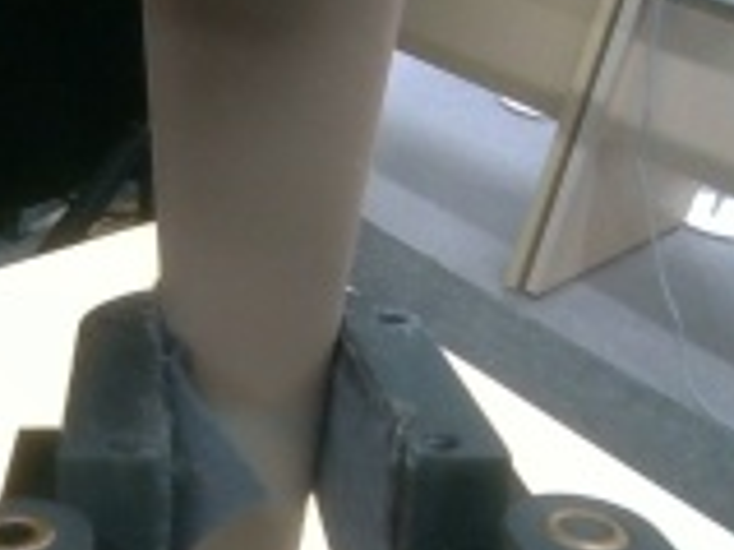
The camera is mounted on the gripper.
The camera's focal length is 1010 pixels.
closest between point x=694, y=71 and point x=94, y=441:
Point x=94, y=441
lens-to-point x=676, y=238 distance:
218 centimeters
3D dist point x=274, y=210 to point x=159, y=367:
2 centimeters
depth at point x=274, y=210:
8 centimeters
